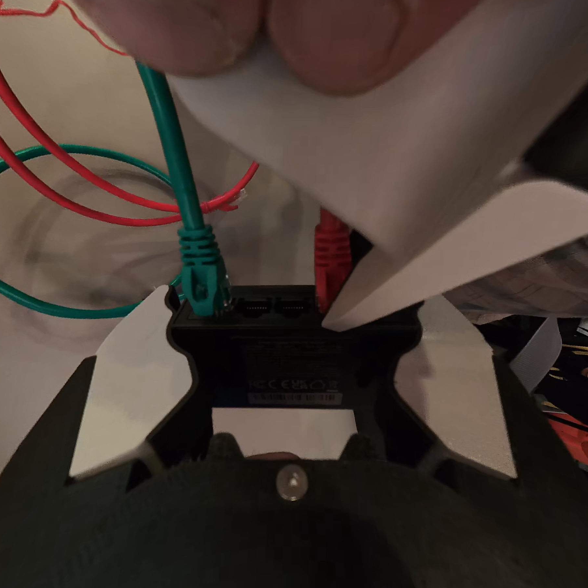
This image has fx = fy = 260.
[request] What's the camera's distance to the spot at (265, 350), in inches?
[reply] roughly 3.6 inches
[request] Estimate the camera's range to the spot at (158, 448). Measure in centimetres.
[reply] roughly 6.0 centimetres
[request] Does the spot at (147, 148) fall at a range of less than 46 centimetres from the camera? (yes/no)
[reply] yes
